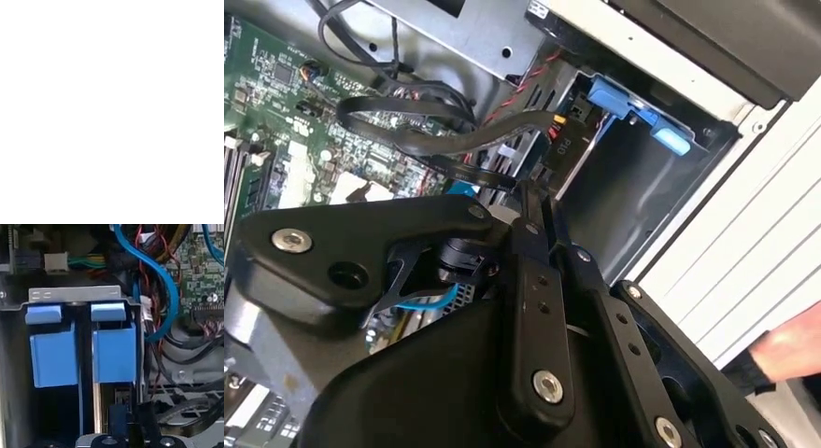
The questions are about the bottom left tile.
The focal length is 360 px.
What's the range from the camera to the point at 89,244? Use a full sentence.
From the look of it, the point at 89,244 is 29.4 cm from the camera.
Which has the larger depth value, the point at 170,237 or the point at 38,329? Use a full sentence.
Between the point at 170,237 and the point at 38,329, the greater distance from the camera belongs to the point at 170,237.
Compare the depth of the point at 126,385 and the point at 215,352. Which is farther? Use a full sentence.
Seen from the camera, of the point at 126,385 and the point at 215,352 the further one is the point at 215,352.
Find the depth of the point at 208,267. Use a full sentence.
The point at 208,267 appears at a camera distance of 30.7 cm.
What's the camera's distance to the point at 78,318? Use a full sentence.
Seen from the camera, the point at 78,318 lies at a depth of 18.1 cm.
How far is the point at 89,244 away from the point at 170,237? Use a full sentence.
Going straight from the point at 89,244 to the point at 170,237 covers 7.7 cm.
